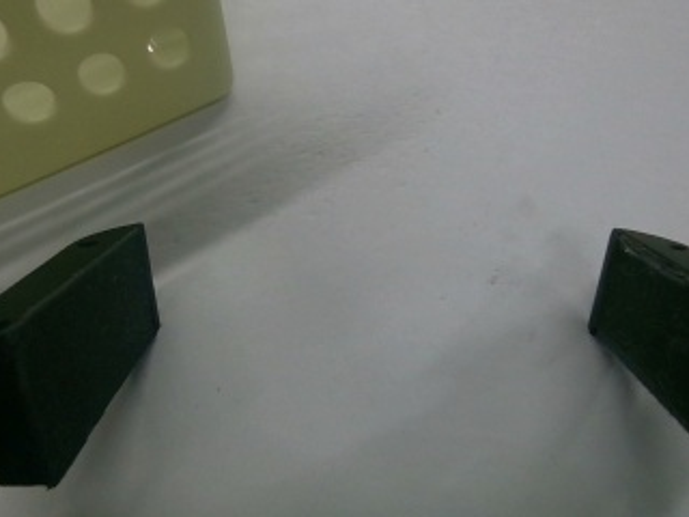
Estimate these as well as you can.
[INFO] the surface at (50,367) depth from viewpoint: 6.3 centimeters
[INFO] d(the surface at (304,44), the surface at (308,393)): 10.5 centimeters
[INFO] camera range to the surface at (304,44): 14.2 centimeters
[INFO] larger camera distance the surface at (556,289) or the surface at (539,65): the surface at (539,65)
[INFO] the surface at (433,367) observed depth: 9.6 centimeters
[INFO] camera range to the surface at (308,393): 9.4 centimeters
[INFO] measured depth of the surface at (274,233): 11.1 centimeters
